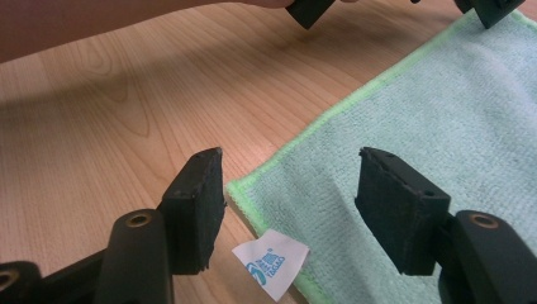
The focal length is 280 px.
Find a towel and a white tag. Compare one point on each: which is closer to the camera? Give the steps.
Towel: at (445, 110), depth ≈ 15.9 cm
White tag: at (272, 256), depth ≈ 11.0 cm
Compare the depths: 11.0 < 15.9
Closer: white tag
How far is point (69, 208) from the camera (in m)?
0.13
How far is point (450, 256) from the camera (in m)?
0.06
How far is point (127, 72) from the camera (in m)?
0.20
